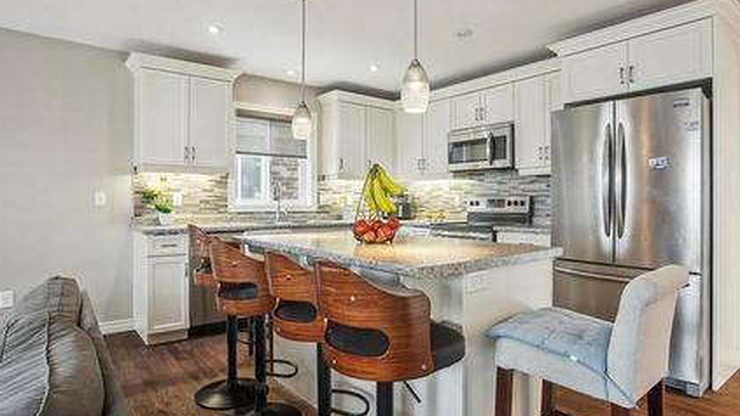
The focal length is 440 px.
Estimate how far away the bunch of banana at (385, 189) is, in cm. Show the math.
Edge pixels: (384, 168), (368, 210)
Real span ≈ 23.9 cm
Apparent span = √((384 - 368)² + (210 - 168)²) = 45 px
Depth = focal length × real span / apparent span = 440 × 23.9 / 45 = 233.7 cm
